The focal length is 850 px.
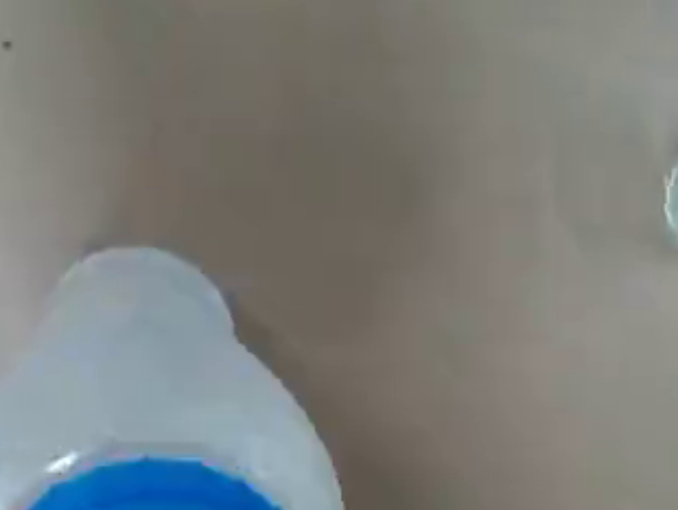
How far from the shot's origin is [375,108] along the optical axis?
1.303ft

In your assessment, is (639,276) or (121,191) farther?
(639,276)

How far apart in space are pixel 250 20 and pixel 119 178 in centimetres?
9.0

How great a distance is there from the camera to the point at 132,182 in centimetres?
38.3

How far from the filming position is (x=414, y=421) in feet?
1.37

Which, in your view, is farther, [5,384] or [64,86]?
[64,86]

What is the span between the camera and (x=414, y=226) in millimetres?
406

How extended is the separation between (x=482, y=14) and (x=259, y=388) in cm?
26.6

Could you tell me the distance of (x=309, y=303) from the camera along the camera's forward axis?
40.3 centimetres

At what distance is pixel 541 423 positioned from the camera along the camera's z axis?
0.43 metres

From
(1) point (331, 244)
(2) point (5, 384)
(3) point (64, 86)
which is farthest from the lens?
(1) point (331, 244)

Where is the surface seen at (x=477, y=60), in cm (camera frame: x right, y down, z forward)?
(6.0, -8.5, 40.2)

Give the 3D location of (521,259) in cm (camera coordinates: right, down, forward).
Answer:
(8.3, 0.3, 41.6)

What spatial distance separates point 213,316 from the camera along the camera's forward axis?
0.35 metres

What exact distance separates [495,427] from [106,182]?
220 millimetres

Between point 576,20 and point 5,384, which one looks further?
point 576,20

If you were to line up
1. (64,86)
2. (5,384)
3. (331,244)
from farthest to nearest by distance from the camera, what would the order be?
(331,244) → (64,86) → (5,384)

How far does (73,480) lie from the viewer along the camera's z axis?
139mm

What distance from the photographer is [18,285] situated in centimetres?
37.9

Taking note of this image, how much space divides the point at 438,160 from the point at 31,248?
0.19m

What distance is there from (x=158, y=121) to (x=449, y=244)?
0.14 meters

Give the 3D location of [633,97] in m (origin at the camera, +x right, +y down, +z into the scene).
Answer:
(0.129, -0.069, 0.415)

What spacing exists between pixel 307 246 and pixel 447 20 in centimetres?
11.5
